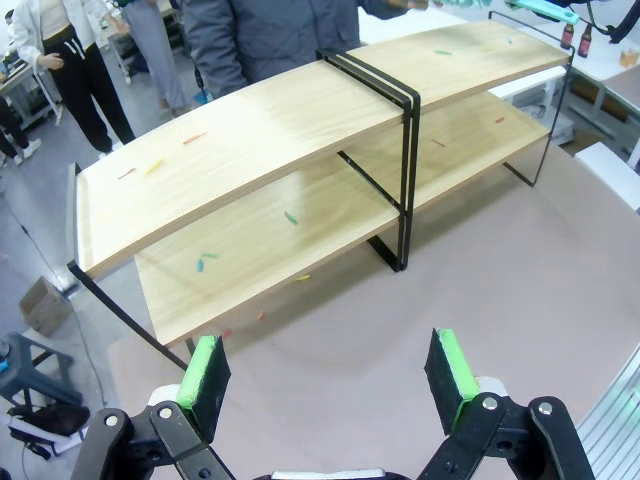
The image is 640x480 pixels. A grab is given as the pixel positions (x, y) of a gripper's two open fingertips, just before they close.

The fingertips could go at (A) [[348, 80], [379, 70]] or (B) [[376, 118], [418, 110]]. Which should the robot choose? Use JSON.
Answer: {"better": "A", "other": "finger_hits_object"}

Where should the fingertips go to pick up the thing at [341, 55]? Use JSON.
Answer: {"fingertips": [[346, 85], [387, 71]]}

